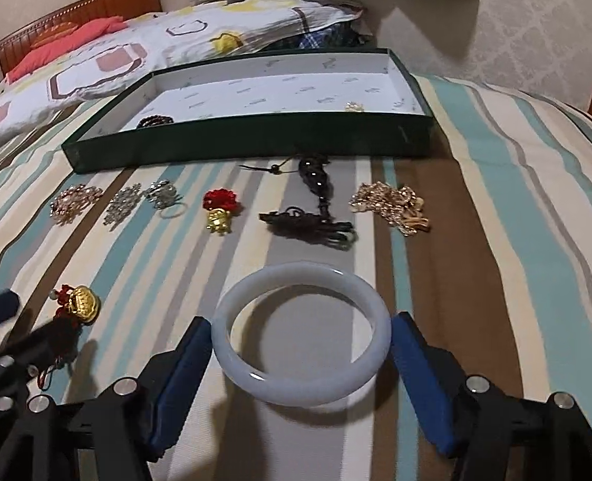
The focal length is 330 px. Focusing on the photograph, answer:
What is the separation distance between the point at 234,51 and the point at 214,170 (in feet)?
2.039

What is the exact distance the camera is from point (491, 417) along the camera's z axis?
0.188 feet

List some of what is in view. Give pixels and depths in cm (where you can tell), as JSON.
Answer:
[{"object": "bangle", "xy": [300, 335]}, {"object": "striped bed", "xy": [547, 248], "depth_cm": 15.0}]

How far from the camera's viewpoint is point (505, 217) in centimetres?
17.1

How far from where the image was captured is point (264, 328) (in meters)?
0.138

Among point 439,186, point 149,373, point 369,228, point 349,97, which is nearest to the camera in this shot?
point 149,373

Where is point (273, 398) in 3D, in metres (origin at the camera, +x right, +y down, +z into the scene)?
(-0.007, 0.052, 0.097)

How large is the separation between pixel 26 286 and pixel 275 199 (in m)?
0.187

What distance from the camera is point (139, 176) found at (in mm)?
238

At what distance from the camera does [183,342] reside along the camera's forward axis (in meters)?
0.095

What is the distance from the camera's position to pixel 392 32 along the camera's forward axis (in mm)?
788

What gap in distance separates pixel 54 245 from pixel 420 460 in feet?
0.839

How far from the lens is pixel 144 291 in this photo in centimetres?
15.7

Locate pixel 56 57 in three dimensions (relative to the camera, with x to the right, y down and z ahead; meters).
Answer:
(-1.469, -1.118, 1.325)

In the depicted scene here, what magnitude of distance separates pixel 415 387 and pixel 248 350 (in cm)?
7.2

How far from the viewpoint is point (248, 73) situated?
1.233ft

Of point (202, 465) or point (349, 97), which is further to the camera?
point (349, 97)

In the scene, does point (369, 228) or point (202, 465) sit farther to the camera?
point (369, 228)
